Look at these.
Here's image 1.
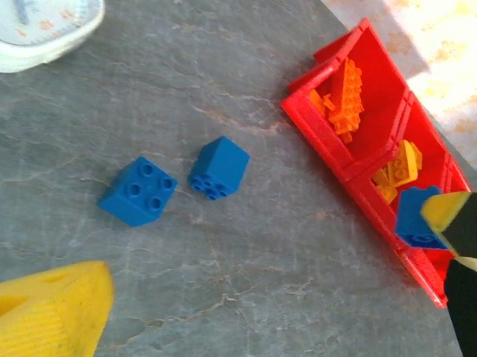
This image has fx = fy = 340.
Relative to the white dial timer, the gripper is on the right.
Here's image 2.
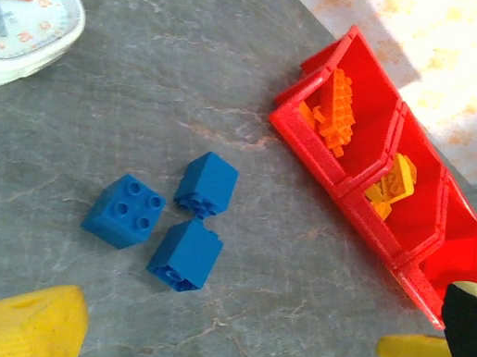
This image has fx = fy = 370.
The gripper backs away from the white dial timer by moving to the right.
